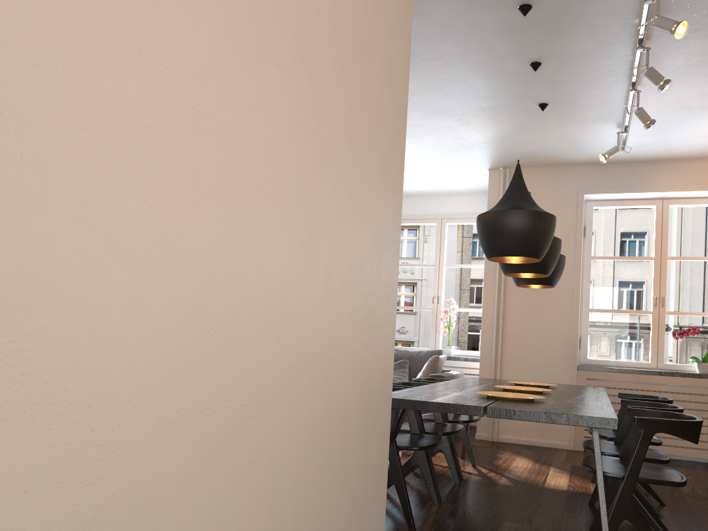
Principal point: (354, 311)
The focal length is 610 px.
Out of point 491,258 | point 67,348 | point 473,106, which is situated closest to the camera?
point 67,348

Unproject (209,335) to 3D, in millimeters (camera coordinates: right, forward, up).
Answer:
(-158, 668, -26)

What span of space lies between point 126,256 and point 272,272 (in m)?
0.27

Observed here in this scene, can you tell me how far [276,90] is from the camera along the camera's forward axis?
0.79 m

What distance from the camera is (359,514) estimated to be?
3.73 feet

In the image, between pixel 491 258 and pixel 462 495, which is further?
pixel 462 495

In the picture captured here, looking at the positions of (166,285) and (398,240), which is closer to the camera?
(166,285)

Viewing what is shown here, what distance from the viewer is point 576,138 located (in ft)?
17.4

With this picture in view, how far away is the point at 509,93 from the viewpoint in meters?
4.45

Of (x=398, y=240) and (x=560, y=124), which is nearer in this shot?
(x=398, y=240)

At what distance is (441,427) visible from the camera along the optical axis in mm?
3952

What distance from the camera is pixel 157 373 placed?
590 mm

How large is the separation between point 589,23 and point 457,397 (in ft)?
7.30

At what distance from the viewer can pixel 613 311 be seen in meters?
6.07

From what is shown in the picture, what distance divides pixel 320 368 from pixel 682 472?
5.11 meters

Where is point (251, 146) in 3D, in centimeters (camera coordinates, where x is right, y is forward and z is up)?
(-12, 73, 20)

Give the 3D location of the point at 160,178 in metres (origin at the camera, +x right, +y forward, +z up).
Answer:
(-0.19, 0.58, 0.13)

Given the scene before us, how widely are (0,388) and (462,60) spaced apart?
4.03 m

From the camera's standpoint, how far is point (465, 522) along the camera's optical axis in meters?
3.27

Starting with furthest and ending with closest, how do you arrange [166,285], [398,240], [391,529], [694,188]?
[694,188] → [391,529] → [398,240] → [166,285]

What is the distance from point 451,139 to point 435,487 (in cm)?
321

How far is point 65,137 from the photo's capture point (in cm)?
48

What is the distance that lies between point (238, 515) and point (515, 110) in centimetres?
462
